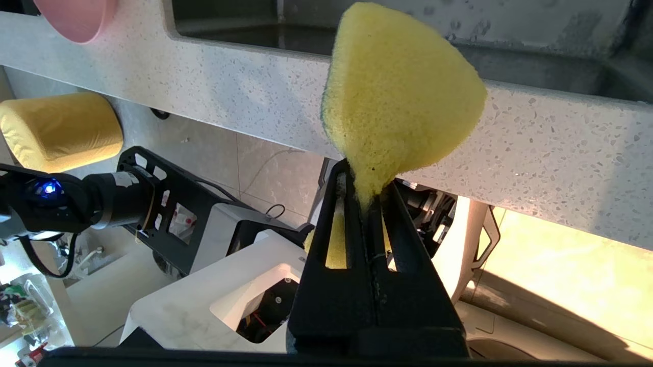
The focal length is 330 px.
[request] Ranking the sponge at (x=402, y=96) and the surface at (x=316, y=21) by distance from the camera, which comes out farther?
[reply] the surface at (x=316, y=21)
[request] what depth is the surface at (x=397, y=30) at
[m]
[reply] 0.105 metres
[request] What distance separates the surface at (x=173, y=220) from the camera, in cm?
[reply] 54.0 centimetres
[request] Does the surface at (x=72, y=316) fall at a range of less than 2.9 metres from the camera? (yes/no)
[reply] yes
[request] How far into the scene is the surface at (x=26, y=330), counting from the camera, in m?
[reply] 1.239 metres
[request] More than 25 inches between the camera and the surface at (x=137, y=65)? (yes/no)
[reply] no
